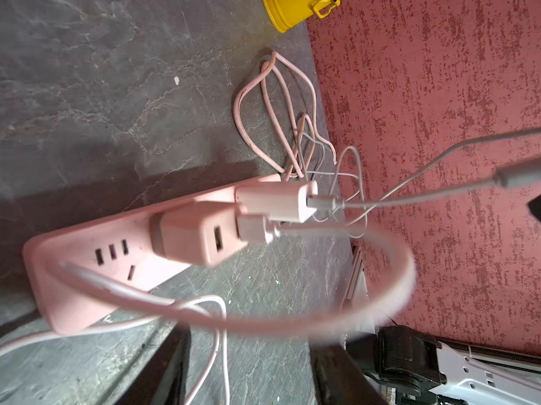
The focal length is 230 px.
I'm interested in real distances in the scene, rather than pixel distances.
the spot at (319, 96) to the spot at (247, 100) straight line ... 31.9 centimetres
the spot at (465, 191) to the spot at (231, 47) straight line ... 60.5 centimetres
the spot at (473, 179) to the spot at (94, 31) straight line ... 71.8 centimetres
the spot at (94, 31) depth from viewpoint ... 14.1 centimetres
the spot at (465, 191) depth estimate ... 58.0 centimetres
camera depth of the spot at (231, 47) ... 27.3 centimetres
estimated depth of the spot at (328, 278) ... 47.6 centimetres
